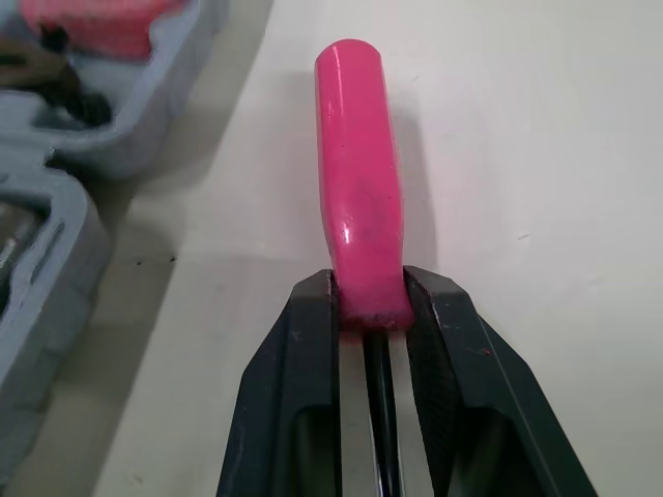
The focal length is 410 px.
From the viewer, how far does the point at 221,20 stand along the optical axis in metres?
0.16

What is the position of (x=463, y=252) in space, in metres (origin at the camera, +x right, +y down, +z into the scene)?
(0.037, 0.001, 0.114)

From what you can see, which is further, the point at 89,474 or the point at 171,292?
the point at 171,292

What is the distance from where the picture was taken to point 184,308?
0.11 metres

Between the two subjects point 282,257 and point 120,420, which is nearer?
point 120,420

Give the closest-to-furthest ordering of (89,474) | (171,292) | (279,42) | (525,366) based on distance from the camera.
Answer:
(525,366) < (89,474) < (171,292) < (279,42)

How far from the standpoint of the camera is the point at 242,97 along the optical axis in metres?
0.14

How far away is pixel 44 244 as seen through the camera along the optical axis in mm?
90

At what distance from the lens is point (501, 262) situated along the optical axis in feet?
0.37

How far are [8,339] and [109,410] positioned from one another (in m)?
0.03

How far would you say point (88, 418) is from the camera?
93mm

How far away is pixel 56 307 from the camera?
8.9cm

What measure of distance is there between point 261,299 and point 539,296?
75mm

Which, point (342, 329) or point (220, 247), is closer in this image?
point (342, 329)

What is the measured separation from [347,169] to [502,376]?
60 millimetres

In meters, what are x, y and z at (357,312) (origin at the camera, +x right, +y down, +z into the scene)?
(0.005, 0.014, 0.088)

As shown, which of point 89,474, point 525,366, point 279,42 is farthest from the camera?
point 279,42

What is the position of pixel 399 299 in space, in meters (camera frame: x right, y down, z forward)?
(0.014, 0.011, 0.087)

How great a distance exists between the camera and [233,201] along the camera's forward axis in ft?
0.40

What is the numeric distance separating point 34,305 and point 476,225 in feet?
0.37

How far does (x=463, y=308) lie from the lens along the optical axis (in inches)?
2.82

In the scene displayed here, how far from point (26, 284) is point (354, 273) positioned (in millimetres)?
72

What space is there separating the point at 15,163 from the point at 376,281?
0.318 feet
